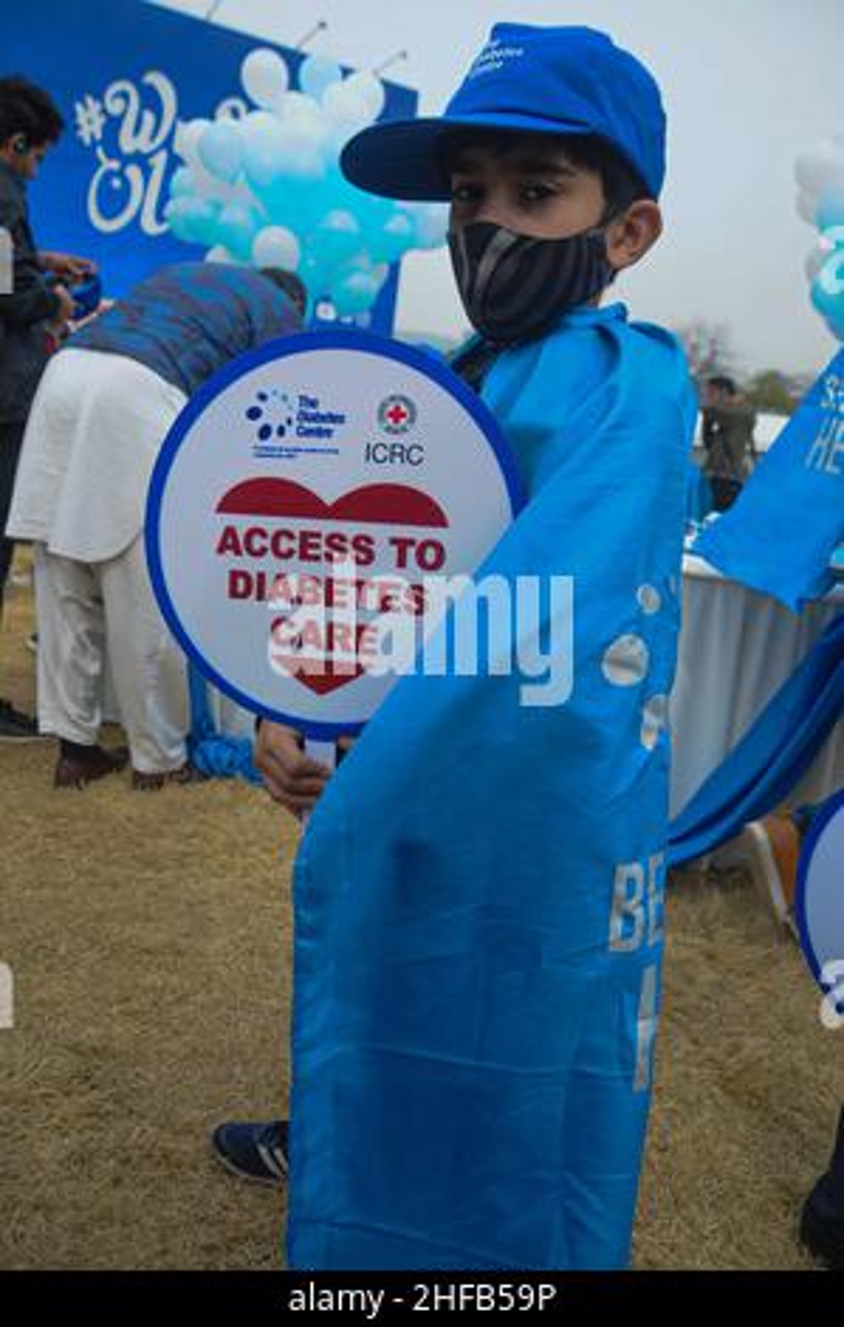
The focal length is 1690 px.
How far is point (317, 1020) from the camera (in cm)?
136.8
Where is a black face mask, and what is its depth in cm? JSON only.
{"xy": [526, 278], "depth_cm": 145.5}
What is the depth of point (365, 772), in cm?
132.1
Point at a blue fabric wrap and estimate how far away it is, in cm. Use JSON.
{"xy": [501, 873], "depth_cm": 132.6}
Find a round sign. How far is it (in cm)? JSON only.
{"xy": [320, 520], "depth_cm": 143.9}
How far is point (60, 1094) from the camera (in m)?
2.156
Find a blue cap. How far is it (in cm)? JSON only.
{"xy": [523, 105], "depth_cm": 140.8}
